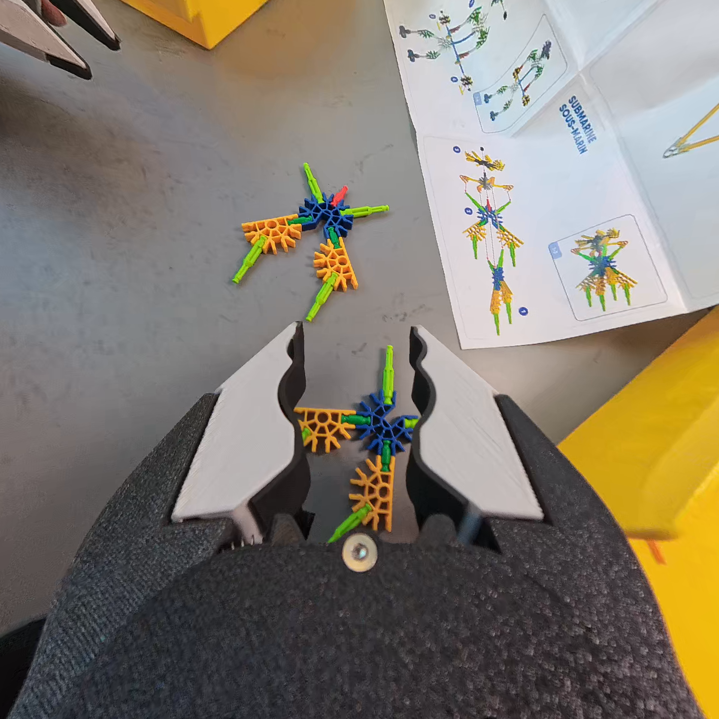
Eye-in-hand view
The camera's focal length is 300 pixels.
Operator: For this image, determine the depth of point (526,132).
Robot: approximately 25.3 cm
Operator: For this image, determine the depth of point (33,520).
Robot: approximately 14.2 cm
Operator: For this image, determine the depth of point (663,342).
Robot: approximately 23.2 cm
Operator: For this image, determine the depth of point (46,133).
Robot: approximately 19.8 cm
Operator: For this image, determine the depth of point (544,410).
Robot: approximately 20.1 cm
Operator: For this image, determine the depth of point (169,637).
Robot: approximately 4.3 cm
